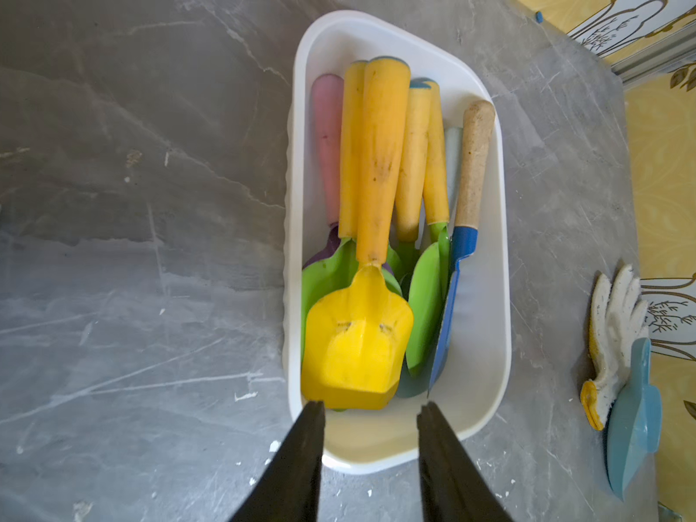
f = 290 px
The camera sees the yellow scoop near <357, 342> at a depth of 16.9 centimeters.
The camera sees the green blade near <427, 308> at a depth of 20.1 centimeters.
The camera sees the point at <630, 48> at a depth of 46.6 centimeters.
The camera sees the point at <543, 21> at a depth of 41.1 centimeters.
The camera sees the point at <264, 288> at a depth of 20.1 centimeters.
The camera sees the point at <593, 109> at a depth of 42.4 centimeters.
